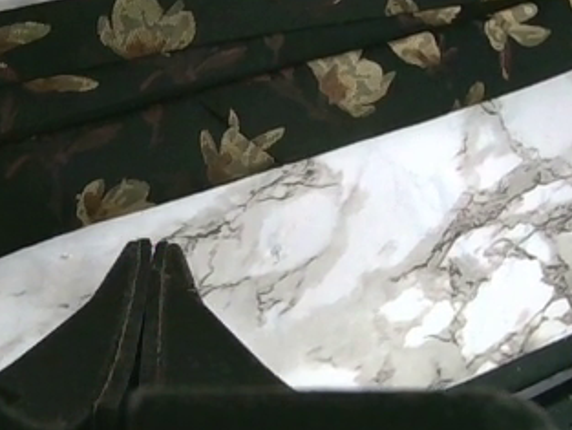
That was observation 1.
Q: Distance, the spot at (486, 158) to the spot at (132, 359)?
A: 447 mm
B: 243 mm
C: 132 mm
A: B
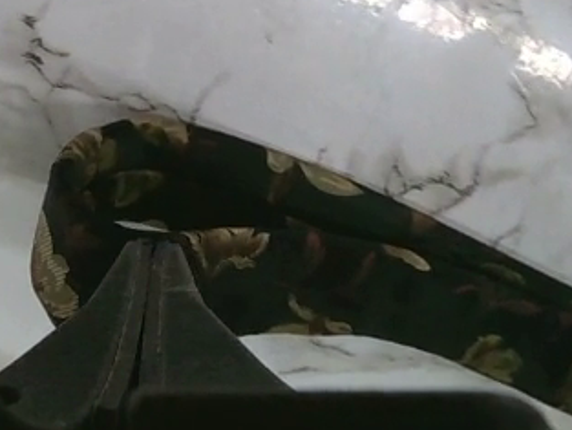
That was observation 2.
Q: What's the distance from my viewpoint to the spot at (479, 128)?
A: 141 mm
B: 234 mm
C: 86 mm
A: B
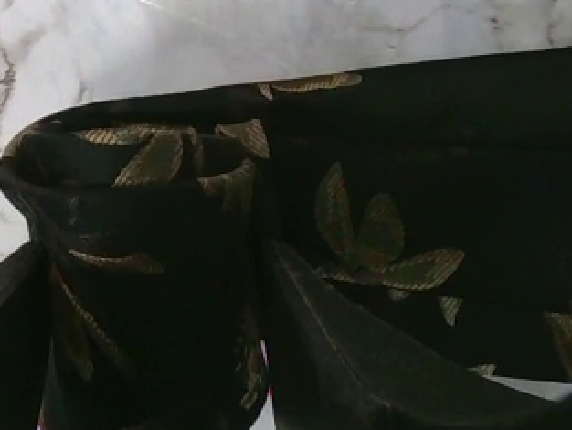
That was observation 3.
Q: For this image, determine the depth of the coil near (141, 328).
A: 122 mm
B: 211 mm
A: A
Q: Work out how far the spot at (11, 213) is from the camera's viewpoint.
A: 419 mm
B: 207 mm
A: B
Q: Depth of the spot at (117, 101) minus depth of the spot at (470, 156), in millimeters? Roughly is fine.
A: 25 mm
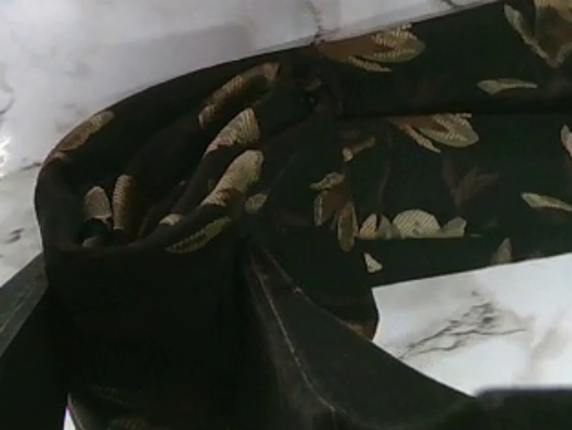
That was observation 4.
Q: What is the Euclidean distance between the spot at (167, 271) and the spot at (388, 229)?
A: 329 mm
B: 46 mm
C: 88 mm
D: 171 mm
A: C
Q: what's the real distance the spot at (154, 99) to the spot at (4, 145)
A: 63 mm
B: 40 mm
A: B
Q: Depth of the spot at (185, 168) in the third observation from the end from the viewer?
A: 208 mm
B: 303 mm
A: A
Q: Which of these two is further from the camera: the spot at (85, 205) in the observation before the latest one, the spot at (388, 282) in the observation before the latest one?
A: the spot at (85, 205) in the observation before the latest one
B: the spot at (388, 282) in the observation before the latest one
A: B
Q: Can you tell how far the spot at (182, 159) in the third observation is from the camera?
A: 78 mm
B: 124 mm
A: B
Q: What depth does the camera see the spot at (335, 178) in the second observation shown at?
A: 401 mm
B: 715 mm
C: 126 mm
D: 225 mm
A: D
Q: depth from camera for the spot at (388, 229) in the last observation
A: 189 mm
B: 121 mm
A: A
